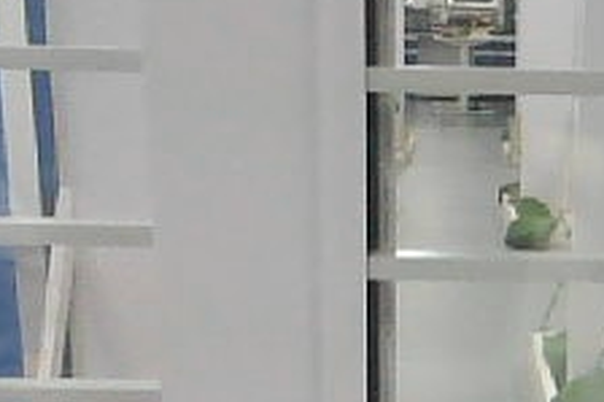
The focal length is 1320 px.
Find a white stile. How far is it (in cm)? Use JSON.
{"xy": [260, 268], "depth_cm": 48.0}
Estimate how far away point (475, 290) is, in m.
0.497
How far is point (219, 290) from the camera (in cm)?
48.3
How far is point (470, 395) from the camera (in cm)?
51.0
